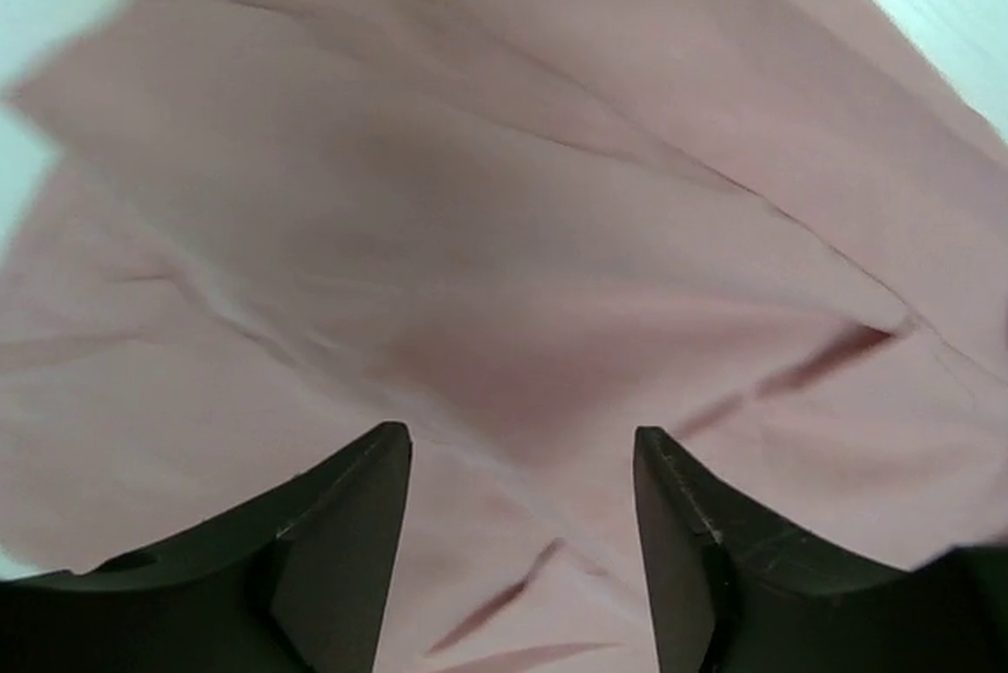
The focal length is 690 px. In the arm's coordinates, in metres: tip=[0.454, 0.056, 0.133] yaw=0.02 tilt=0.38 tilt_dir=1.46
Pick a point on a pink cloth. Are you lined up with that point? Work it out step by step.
Pink cloth: at (518, 199)
Spot straight below the gripper: (514, 251)
Offset right in the picture ~ 0.001 m
Offset up in the picture ~ 0.020 m
Picture right, in the arm's axes = (cos(yaw), sin(yaw)) = (cos(0.02), sin(0.02)) = (1.000, 0.020)
Picture up, in the arm's axes = (-sin(yaw), cos(yaw)) = (-0.020, 1.000)
Move = offset right * picture right + offset up * picture up = 0.001 * (1.000, 0.020) + 0.020 * (-0.020, 1.000) = (0.001, 0.020) m
New position = tip + move = (0.454, 0.056) + (0.001, 0.020) = (0.455, 0.076) m
Length of the move = sqrt(0.001**2 + 0.020**2) = 0.02002 m
Lined up (within 0.02 m)? 0.02002 >= 0.02, so no
